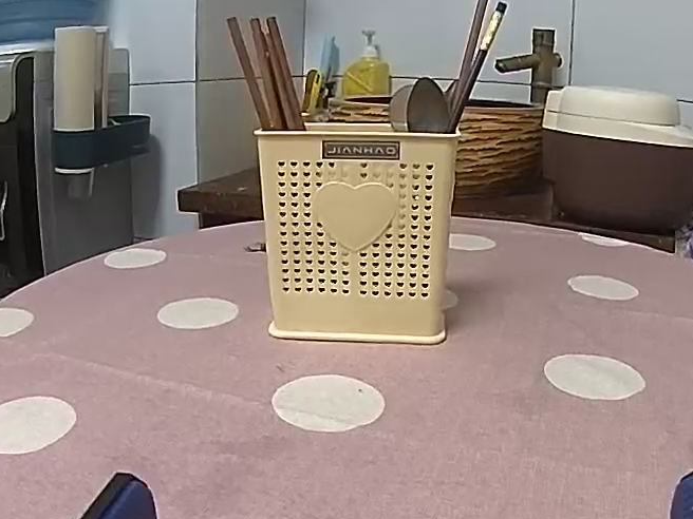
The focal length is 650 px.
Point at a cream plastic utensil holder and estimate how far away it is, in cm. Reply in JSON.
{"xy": [357, 203], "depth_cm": 44.8}
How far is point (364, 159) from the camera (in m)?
0.44
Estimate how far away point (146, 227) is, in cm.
118.0
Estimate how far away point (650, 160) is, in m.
0.79
